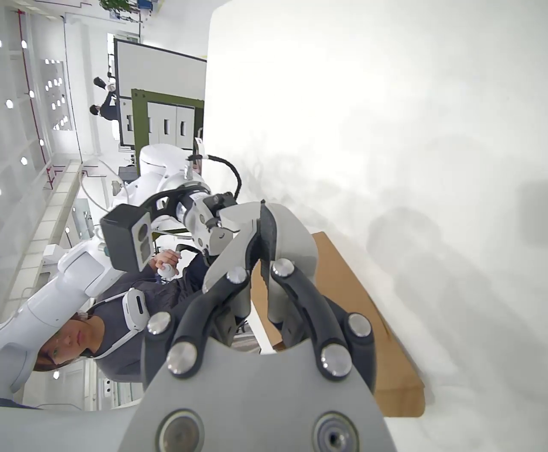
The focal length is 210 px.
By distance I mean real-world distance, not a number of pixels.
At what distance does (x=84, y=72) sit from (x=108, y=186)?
2.767 meters

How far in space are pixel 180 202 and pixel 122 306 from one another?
75.4cm

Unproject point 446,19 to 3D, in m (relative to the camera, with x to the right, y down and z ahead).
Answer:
(0.118, -0.130, 0.118)

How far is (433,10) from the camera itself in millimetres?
123

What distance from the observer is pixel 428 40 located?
0.130 m

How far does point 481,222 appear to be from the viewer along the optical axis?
120 millimetres

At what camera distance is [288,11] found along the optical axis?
0.782ft

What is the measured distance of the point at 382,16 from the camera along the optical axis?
153 millimetres

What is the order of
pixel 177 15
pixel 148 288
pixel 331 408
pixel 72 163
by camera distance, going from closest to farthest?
pixel 331 408, pixel 148 288, pixel 177 15, pixel 72 163

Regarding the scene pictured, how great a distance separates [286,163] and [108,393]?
5.267 meters

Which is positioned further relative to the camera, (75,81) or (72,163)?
(72,163)

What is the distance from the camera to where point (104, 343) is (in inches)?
27.16

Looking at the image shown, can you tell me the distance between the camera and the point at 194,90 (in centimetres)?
141.5

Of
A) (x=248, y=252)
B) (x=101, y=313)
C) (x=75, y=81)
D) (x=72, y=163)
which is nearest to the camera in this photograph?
(x=248, y=252)

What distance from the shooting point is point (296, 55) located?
239mm

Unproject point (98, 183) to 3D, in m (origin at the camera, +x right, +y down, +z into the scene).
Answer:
(-4.315, -0.779, 4.913)

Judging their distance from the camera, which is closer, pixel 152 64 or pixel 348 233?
pixel 348 233

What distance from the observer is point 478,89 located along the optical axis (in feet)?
0.369

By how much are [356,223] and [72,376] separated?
595.0cm

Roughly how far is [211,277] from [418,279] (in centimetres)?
16.0

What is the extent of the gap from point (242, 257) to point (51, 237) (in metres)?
6.505

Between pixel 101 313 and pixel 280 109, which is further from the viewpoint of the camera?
pixel 101 313

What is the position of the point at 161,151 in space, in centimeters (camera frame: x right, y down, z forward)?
(-16.7, -9.6, 30.8)
